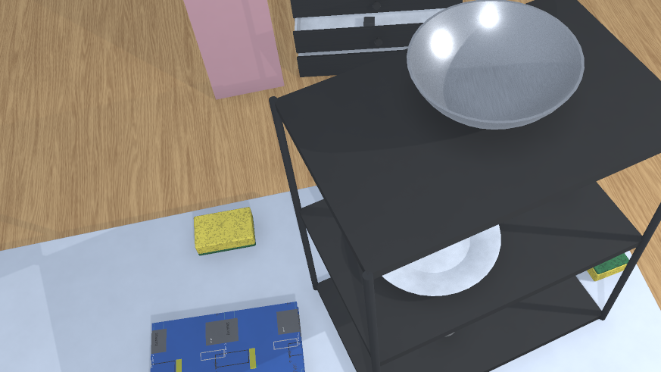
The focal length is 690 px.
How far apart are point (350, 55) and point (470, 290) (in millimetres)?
1726

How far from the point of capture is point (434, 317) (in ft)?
2.915

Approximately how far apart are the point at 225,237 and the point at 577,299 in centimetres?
61.6

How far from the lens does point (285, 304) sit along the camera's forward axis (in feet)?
3.835

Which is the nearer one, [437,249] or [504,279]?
[437,249]

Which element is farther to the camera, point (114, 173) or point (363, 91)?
point (114, 173)

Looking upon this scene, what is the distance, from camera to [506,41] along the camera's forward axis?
807mm

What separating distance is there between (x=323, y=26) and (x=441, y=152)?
1.943 m

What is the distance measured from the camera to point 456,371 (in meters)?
1.084

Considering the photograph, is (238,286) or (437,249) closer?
(437,249)

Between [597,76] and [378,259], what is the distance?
34.5 centimetres

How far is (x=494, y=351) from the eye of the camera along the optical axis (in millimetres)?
1098

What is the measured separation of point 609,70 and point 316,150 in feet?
1.150

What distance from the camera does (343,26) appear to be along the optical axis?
8.494 ft

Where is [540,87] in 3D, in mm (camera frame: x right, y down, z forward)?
(237, -111, 774)

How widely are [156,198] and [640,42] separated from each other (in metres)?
1.857

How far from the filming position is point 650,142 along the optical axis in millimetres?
730

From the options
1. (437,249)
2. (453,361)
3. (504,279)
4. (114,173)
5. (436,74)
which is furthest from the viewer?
(114,173)

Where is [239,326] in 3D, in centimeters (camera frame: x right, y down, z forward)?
(-15.2, 23.5, 115.3)

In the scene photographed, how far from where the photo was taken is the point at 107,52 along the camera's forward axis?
2.794 m

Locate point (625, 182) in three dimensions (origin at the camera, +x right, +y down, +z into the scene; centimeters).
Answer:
(95.4, -1.2, 221.9)

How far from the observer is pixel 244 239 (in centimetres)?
124.3

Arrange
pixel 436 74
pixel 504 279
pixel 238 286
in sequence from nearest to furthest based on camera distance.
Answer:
pixel 436 74, pixel 504 279, pixel 238 286
